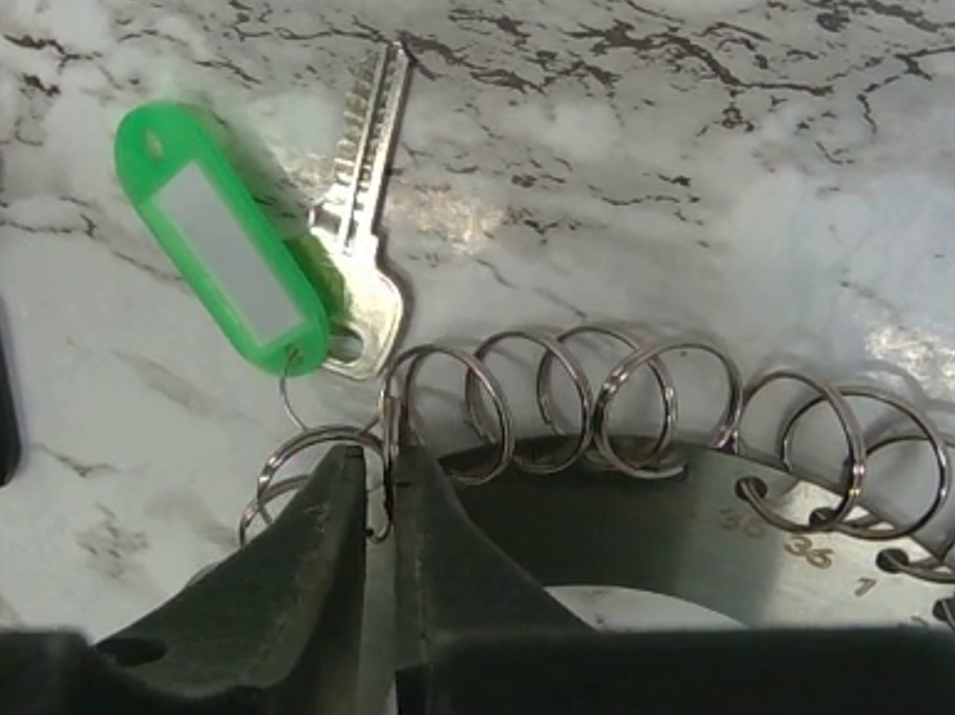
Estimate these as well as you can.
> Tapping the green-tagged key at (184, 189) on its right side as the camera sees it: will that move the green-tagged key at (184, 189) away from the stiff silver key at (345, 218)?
yes
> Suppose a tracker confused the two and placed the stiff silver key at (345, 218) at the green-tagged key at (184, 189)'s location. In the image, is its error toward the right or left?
left
